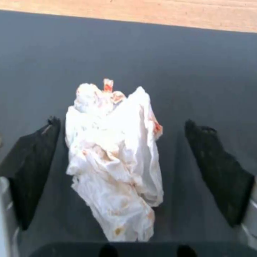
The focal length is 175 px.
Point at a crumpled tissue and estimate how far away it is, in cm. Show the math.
Pixel: (115, 157)
Opposite edges: (68, 160), (158, 159)
Size in the image = √((158 − 68)² + (160 − 159)²) = 90 px
Physical size ≈ 4.9 cm
Distance from the camera = focal length × physical size / size in the image = 175 × 4.9 / 90 = 9.5 cm
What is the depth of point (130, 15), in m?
0.183
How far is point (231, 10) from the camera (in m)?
0.207
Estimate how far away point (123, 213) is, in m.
0.084
